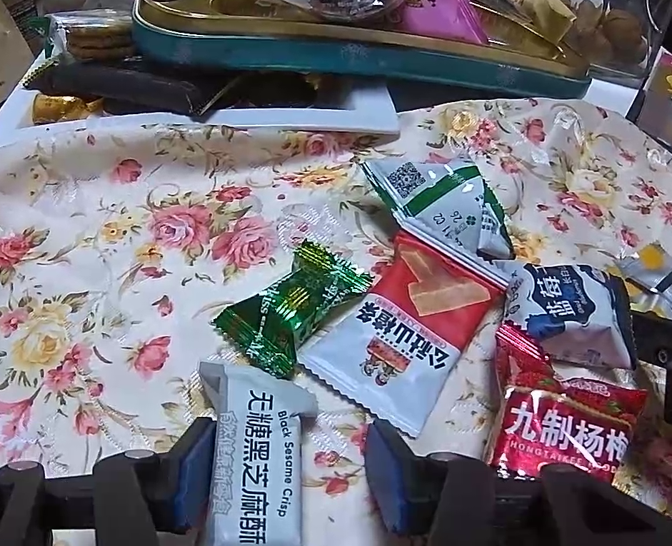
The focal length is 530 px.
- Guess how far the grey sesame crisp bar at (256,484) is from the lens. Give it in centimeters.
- Close to 13.5 centimeters.
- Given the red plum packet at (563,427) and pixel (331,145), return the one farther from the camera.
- Pixel (331,145), by depth.
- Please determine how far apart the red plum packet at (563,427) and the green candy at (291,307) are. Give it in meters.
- The distance is about 0.099 meters.
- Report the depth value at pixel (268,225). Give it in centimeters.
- The camera is 22.5 centimeters from pixel (268,225).
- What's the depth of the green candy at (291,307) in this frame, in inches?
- Roughly 7.3 inches from the viewpoint.
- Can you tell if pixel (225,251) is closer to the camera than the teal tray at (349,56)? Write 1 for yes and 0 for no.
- 1
